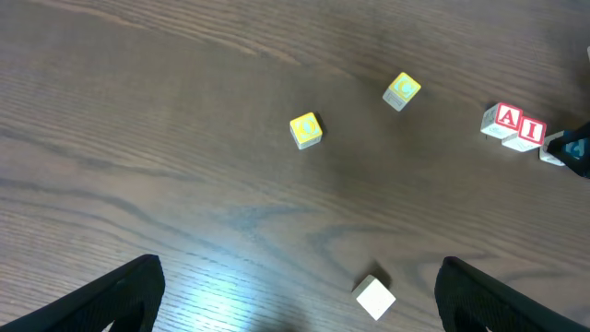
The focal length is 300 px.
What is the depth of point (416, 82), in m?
0.362
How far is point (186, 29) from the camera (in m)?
0.409
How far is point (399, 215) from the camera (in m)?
0.359
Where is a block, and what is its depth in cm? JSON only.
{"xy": [371, 294], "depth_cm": 31.2}
